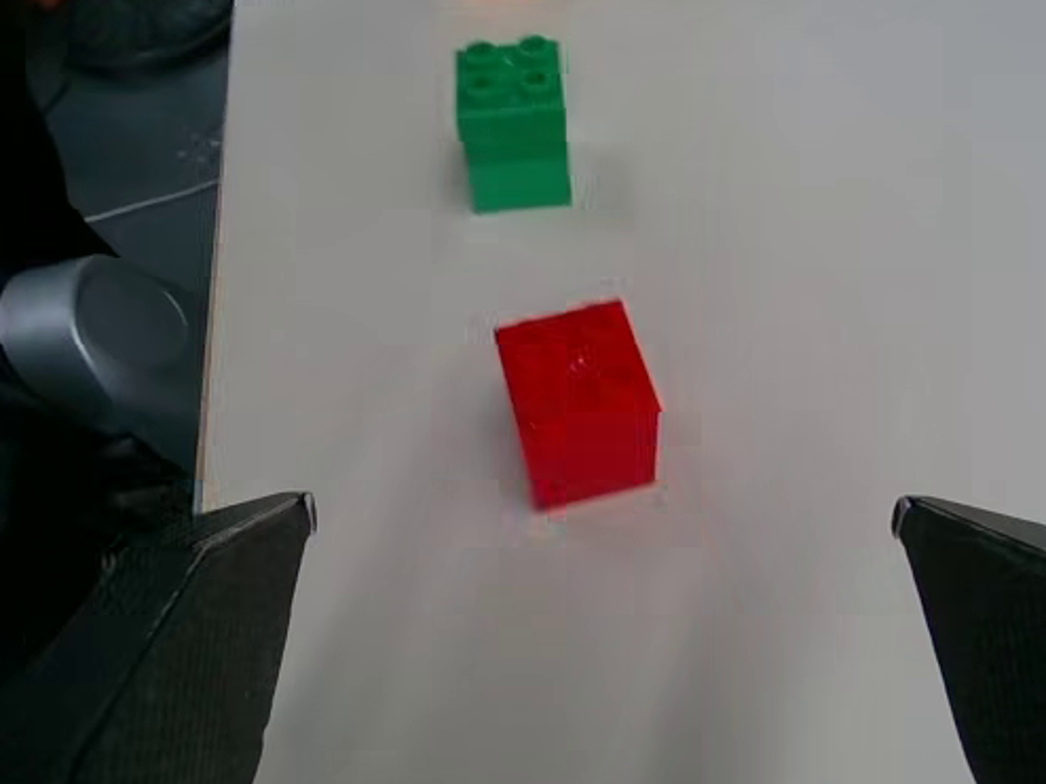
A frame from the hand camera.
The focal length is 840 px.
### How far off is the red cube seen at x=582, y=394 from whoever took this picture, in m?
0.168 metres.

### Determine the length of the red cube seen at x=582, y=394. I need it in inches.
1.6 inches.

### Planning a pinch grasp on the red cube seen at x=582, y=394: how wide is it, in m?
0.028 metres.

